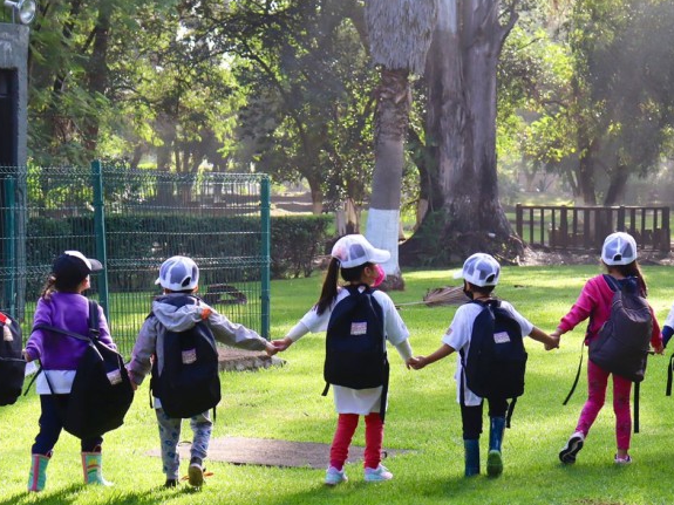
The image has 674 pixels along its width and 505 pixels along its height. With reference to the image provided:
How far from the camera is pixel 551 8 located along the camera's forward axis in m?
36.8

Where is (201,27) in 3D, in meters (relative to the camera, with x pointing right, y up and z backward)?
(-3.86, 6.39, -33.79)

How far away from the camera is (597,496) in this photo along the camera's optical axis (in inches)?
262

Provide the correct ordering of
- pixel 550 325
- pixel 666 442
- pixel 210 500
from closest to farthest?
pixel 210 500, pixel 666 442, pixel 550 325

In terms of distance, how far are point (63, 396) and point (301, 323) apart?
1.46 meters

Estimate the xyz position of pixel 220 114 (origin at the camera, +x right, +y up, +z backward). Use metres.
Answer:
(-3.94, 4.70, -40.48)

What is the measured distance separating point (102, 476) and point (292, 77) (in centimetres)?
2624

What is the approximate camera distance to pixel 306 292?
72.9ft

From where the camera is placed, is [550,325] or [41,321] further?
[550,325]

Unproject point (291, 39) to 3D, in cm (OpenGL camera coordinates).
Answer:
(-127, 594, -3306)

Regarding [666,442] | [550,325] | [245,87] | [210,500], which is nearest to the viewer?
[210,500]

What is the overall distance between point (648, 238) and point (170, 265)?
27940 mm

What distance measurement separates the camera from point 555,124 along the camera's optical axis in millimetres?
44243

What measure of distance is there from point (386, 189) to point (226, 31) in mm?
13563

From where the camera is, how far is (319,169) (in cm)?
3539

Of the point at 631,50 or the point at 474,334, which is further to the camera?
the point at 631,50

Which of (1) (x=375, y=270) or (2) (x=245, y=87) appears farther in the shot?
(2) (x=245, y=87)

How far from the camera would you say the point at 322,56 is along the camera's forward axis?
32.9 metres

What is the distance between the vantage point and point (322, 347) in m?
14.7

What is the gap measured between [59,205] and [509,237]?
19016 mm

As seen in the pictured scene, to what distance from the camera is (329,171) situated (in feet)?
116

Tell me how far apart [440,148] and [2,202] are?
58.5 ft

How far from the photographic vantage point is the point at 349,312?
710cm
